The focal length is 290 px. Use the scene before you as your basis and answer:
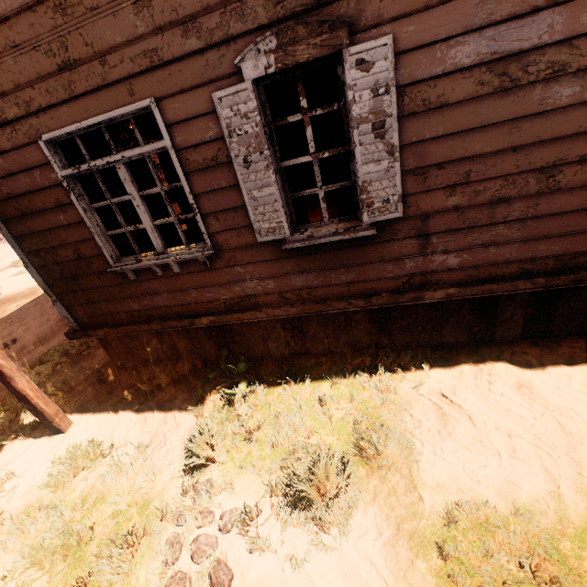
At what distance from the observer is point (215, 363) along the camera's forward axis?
14.6 feet

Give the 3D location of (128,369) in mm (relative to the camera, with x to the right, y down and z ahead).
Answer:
(-2741, 1260, 4887)

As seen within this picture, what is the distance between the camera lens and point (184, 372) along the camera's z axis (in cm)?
445

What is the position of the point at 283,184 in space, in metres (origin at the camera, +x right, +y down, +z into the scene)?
(-0.10, -1.09, 2.95)

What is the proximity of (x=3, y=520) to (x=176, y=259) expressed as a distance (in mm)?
3225

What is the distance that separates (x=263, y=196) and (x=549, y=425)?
335cm

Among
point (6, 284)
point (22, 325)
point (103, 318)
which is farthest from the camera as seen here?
point (6, 284)

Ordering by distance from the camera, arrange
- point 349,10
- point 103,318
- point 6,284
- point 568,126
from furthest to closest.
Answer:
point 6,284
point 103,318
point 568,126
point 349,10

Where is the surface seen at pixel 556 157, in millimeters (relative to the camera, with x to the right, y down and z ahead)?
(2167, -1123, 2420)

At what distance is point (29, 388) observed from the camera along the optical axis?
3615mm

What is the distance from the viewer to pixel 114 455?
345 cm

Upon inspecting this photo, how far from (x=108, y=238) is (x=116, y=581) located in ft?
10.8

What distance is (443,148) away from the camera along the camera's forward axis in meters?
2.51

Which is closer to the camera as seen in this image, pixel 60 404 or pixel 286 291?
pixel 286 291

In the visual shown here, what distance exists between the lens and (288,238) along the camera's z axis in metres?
3.10

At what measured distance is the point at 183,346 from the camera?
445 cm

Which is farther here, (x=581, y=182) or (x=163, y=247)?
(x=163, y=247)

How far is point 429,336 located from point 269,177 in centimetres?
268

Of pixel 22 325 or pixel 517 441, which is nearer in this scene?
pixel 517 441

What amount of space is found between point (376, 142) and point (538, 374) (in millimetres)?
2886

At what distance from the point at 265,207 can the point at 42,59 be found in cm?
234

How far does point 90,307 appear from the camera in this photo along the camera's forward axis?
13.7ft

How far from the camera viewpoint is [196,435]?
3.12 meters
